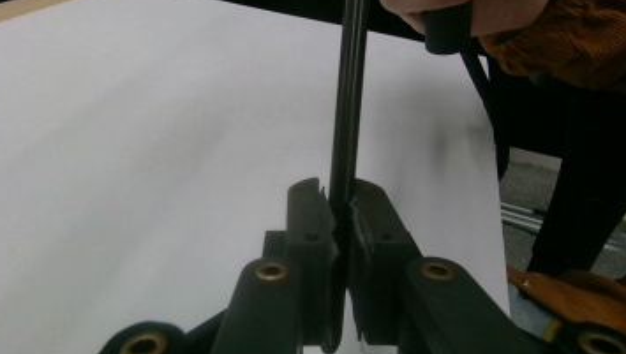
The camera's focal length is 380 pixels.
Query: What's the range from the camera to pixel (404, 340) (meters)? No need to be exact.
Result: 0.07
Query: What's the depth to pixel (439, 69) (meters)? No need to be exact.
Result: 0.43
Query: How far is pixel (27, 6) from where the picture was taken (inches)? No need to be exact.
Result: 18
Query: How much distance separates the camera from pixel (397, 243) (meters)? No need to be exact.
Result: 0.08
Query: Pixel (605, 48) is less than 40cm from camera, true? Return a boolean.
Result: True
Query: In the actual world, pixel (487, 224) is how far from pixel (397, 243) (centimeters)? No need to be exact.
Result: 20
